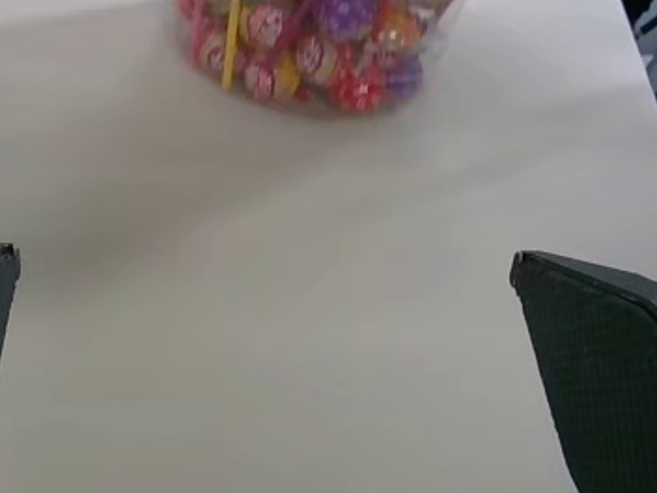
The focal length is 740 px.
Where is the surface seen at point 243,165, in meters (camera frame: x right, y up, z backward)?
(-0.035, 0.033, -0.299)

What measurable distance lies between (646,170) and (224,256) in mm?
237

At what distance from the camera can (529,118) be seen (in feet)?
1.285

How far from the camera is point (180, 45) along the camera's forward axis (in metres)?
0.350

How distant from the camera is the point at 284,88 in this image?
323mm

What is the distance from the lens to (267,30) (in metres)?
0.309

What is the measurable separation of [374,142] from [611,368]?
260mm

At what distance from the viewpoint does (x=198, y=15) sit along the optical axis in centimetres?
32.4

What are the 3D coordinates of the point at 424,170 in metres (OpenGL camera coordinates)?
(0.041, 0.034, -0.332)

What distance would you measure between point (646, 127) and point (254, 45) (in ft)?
0.759

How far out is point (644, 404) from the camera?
0.255 feet

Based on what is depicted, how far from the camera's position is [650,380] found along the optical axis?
7.7 centimetres

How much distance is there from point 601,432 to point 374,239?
20.5cm

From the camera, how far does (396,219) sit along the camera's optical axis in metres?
0.302

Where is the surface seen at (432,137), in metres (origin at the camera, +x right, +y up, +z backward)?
(0.048, 0.052, -0.354)

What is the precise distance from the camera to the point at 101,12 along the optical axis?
35.5cm
